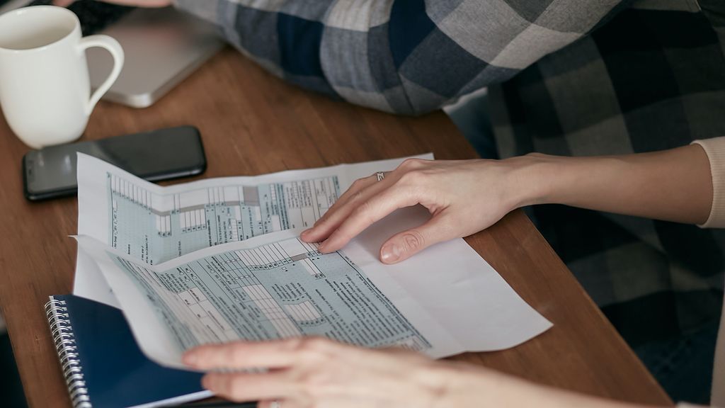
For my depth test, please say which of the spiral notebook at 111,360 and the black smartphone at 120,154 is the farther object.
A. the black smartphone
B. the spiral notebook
A
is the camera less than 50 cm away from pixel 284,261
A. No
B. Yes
A
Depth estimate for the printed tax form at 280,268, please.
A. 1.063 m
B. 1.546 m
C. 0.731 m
C
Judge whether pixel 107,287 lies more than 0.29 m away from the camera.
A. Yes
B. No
A
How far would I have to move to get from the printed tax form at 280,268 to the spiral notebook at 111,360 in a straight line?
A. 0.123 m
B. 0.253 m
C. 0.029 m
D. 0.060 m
A
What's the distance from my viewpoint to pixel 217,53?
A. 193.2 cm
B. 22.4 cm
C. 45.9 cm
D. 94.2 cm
D
